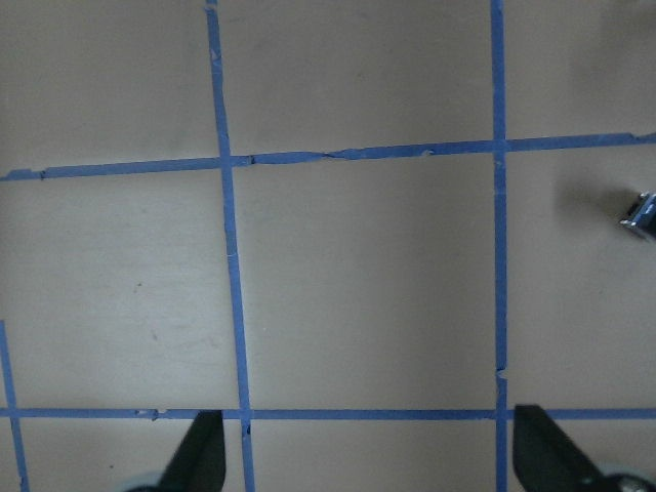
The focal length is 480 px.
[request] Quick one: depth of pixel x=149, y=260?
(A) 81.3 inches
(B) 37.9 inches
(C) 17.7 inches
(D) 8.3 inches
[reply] C
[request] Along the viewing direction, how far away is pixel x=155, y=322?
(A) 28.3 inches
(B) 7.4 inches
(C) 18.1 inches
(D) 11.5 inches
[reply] C
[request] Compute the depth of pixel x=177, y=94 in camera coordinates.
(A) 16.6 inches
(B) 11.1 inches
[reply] A
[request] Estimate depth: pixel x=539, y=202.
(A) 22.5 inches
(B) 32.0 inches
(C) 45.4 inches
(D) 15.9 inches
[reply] D
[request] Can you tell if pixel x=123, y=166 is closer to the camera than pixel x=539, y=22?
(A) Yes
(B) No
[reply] B
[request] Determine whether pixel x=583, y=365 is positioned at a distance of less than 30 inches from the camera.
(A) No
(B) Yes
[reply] B
